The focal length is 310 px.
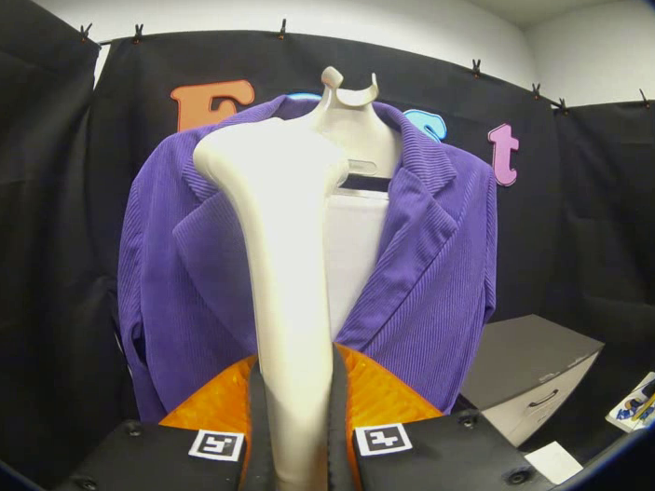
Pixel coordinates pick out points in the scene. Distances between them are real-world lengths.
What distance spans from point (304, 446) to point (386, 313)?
0.21m

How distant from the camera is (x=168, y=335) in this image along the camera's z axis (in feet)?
0.83

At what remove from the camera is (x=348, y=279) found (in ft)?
0.98

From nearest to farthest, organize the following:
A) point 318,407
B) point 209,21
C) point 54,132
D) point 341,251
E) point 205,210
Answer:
point 318,407 → point 205,210 → point 341,251 → point 54,132 → point 209,21

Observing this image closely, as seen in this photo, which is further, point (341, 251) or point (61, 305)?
point (61, 305)

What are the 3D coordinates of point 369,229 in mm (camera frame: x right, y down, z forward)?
(42, -18, 300)

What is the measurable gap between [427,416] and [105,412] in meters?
1.24

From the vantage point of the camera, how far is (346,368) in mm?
114

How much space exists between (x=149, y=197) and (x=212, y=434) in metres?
0.27

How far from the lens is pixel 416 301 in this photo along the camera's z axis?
0.30 meters

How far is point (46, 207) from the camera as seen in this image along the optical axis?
0.62 metres

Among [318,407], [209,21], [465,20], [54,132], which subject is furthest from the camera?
[465,20]

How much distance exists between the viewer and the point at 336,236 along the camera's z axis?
0.29m

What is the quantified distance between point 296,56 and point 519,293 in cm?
145.4

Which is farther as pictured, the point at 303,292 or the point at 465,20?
the point at 465,20

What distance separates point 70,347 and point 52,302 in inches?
7.33

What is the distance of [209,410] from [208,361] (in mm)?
211

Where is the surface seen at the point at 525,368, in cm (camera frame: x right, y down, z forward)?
(43.3, 30.9, 50.2)

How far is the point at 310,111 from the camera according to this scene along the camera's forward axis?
31.9 cm

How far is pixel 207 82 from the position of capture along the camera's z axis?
2.771 feet

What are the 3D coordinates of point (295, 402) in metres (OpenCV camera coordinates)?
(-0.010, 0.068, 0.100)

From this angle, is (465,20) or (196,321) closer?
(196,321)

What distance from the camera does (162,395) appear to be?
258 millimetres
